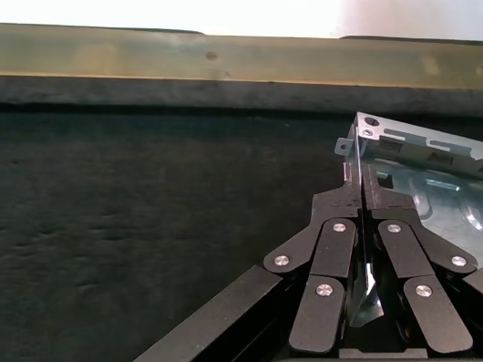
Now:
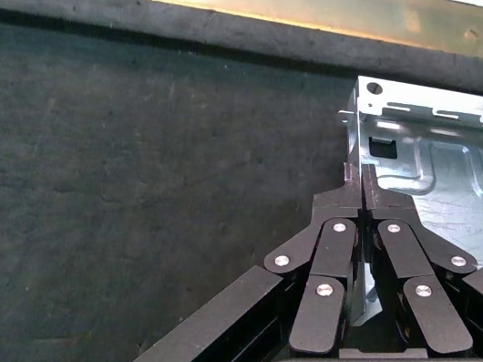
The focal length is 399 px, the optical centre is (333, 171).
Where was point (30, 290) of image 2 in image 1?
[171, 316]
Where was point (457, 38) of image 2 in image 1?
[471, 75]
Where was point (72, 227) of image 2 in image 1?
[193, 266]
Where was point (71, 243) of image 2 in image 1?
[194, 278]
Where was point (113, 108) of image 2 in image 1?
[208, 170]
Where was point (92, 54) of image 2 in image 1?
[186, 129]
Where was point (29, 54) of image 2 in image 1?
[141, 136]
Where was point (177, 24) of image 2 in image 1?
[246, 97]
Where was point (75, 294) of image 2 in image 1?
hidden
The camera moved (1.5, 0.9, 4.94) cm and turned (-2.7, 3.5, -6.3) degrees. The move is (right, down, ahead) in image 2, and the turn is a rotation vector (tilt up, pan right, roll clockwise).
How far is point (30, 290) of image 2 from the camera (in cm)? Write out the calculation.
Same point in image 1: (171, 316)
Lens distortion: small
With the camera's turn undone = (171, 316) rotated by (2.7, -3.5, 6.3) degrees = (130, 279)
Disparity in x = 130 - 30 = 100 px
Pixels from centre = 130 - 333 = -203 px
Depth = (focal length × move right - pixels from centre × move ahead) / disparity = (399 × 1.5 - (-203) × 4.94) / 100 = (598.5 - (-1002.82)) / 100 = 1601.32 / 100 = 16.0 cm
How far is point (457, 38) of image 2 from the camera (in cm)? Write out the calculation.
Same point in image 1: (471, 75)
Lens distortion: small
With the camera's turn undone = (471, 75) rotated by (2.7, -3.5, 6.3) degrees = (456, 71)
Disparity in y = 71 - 38 = 33 px
Pixels from centre = 71 - 171 = -100 px
Depth = (focal length × move down - pixels from centre × move ahead) / disparity = (399 × 0.9 - (-100) × 4.94) / 33 = (359.1 - (-494)) / 33 = 853.1 / 33 = 25.9 cm
